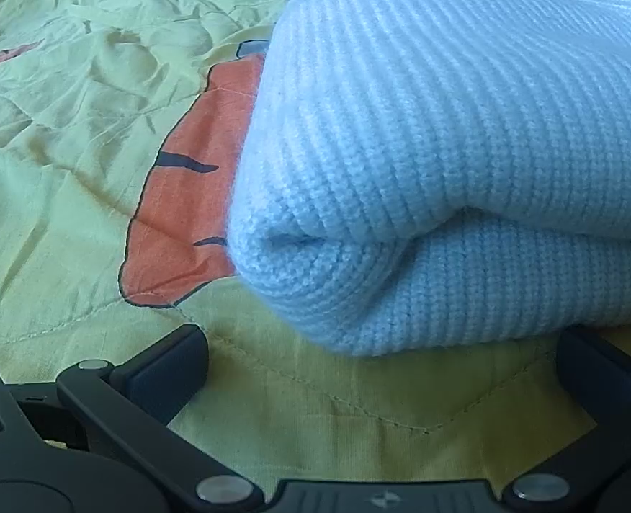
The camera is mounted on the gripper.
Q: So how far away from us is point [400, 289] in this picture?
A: 125 millimeters
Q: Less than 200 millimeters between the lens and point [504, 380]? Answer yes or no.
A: yes
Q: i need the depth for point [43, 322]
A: 155 millimeters
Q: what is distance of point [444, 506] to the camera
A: 59 millimeters
